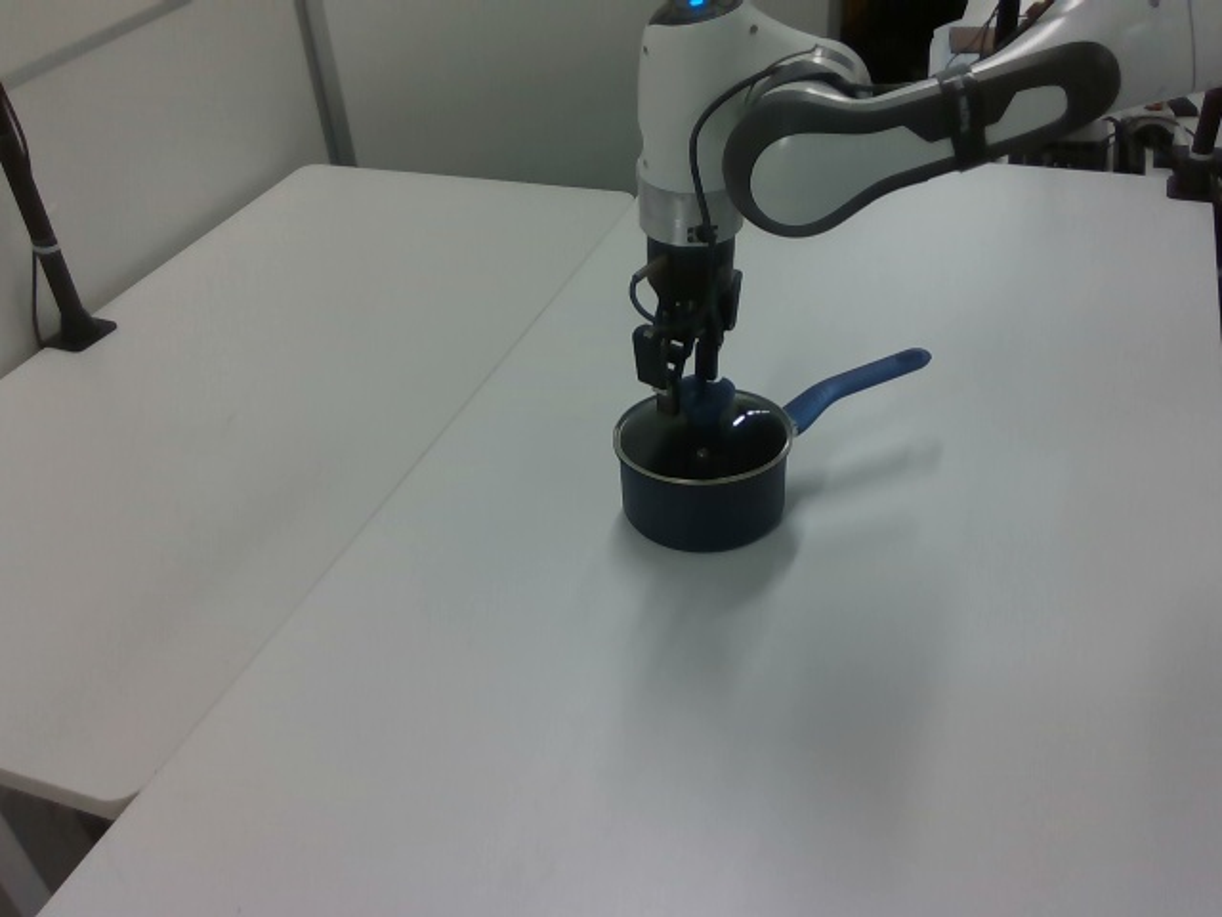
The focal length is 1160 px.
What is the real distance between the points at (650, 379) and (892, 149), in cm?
31.0
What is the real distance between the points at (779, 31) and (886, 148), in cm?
14.1
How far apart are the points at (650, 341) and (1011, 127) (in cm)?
33.2
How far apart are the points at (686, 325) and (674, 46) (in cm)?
24.6
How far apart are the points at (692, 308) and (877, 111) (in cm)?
27.2
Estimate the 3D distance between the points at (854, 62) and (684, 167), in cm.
14.5
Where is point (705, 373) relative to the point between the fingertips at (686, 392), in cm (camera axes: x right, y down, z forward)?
1.9, -1.9, 1.6
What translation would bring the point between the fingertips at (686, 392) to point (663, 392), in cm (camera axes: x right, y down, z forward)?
-2.3, 0.3, -4.6
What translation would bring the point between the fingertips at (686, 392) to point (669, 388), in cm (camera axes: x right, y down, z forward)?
-1.8, -0.1, -4.9
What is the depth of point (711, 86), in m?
0.848
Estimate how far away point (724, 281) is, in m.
0.973
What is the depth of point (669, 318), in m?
0.982
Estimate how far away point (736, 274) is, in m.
1.046
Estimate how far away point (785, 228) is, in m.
0.821
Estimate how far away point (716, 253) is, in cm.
94.7
